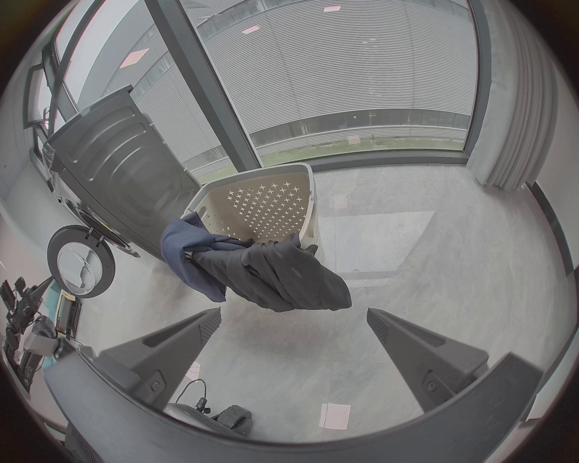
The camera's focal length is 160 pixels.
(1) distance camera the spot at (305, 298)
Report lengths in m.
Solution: Around 0.301m.
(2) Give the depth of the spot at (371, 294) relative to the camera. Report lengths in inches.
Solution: Depth: 18.1in.
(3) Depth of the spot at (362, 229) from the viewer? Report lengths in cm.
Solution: It's 61.0cm away.
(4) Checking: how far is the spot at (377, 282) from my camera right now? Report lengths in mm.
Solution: Its depth is about 475mm.
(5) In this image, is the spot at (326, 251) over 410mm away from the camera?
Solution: Yes
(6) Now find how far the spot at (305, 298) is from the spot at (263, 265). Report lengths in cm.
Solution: That's roughly 11.7cm.
